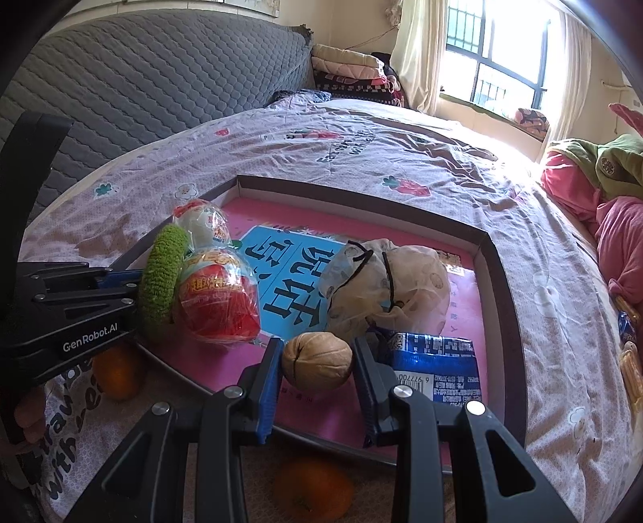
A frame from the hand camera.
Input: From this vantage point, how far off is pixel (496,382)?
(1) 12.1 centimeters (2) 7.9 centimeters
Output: 1
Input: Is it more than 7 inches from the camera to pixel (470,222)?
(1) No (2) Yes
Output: 2
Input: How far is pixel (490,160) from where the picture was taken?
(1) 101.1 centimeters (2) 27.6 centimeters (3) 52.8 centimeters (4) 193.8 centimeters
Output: 3
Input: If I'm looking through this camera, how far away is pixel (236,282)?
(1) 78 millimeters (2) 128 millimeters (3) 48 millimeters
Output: 2
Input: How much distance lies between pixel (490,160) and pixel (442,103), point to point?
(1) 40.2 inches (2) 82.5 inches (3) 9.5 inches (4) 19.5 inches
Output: 2
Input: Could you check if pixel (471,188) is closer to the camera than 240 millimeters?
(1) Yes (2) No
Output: 2
